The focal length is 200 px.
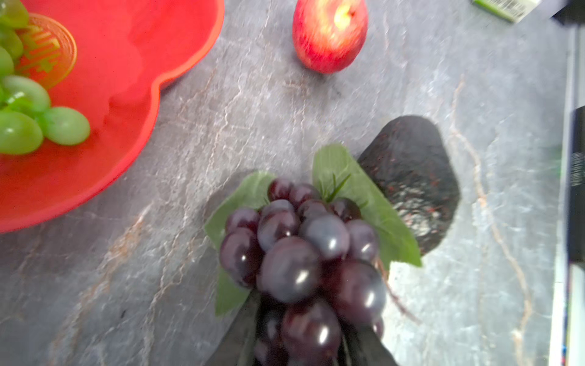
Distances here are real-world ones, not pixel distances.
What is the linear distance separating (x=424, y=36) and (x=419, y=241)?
0.755 ft

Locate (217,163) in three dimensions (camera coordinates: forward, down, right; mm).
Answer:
(139, -10, -53)

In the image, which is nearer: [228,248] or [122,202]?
[228,248]

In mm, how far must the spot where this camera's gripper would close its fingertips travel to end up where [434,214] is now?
79

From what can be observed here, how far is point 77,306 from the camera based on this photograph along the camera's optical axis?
10.5 centimetres

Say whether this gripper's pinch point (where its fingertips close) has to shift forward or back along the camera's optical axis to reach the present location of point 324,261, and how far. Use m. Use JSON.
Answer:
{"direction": "back", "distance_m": 0.023}

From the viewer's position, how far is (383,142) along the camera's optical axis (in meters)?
0.123

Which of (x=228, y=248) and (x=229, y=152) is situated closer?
(x=228, y=248)

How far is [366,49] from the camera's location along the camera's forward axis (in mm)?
201

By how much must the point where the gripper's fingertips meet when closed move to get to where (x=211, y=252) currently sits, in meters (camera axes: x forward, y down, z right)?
(0.031, -0.010, -0.050)

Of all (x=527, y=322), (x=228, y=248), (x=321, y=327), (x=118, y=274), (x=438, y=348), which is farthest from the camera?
(x=527, y=322)

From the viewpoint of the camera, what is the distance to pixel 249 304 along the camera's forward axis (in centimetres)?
7.9

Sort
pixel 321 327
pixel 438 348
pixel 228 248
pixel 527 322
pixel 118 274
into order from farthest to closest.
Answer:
pixel 527 322 → pixel 438 348 → pixel 118 274 → pixel 228 248 → pixel 321 327

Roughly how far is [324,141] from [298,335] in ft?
0.417

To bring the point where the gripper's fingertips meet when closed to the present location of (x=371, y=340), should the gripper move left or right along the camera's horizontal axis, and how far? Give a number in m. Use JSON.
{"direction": "right", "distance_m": 0.024}

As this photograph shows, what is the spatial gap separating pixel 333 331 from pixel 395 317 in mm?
106

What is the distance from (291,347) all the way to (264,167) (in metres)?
0.103

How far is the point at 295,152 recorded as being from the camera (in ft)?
0.507

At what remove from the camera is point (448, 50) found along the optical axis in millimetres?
230

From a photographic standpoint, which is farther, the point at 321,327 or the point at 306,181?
the point at 306,181

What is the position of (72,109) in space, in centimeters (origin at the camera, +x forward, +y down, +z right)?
(12.6, -4.1, -13.7)

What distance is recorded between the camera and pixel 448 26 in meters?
0.242

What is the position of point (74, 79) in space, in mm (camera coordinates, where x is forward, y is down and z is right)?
(131, -60, -141)

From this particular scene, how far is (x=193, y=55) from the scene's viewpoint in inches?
3.89

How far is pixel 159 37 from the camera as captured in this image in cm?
13.9

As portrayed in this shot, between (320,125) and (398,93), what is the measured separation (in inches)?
3.56

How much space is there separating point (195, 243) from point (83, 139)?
84 mm
